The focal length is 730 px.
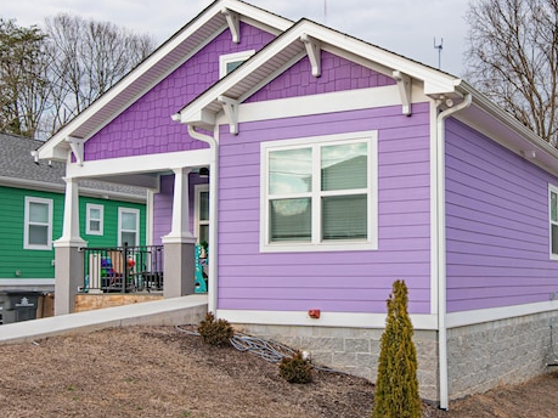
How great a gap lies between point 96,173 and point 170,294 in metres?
2.66

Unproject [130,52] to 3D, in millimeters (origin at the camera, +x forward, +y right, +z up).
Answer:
(37782, -7542, 7962)

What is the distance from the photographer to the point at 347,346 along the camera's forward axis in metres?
9.05

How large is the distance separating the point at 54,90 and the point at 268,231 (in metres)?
28.4

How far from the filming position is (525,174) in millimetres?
12145

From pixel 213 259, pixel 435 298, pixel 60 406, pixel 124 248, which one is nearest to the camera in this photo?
pixel 60 406

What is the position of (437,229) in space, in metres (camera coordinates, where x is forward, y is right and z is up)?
(8.46, 1.84, -0.23)

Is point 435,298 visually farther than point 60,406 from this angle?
Yes

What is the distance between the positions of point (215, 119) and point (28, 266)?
997 cm

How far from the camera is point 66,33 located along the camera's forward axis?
37145 millimetres

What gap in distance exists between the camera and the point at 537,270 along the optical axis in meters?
12.6

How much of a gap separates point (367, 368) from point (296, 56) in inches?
163

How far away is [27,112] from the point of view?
110 ft

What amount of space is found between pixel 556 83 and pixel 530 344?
19126 mm

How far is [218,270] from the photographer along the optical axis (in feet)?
32.9

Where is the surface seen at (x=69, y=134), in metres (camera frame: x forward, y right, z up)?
(12.60, -3.53, 1.27)

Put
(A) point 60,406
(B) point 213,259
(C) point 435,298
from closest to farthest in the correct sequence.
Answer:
1. (A) point 60,406
2. (C) point 435,298
3. (B) point 213,259

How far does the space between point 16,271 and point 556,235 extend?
1236 cm

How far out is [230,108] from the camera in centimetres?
1002

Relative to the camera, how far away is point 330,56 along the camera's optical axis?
948 cm

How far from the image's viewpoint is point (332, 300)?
30.0 feet

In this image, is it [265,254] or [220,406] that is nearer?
[220,406]

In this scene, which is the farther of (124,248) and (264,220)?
(124,248)
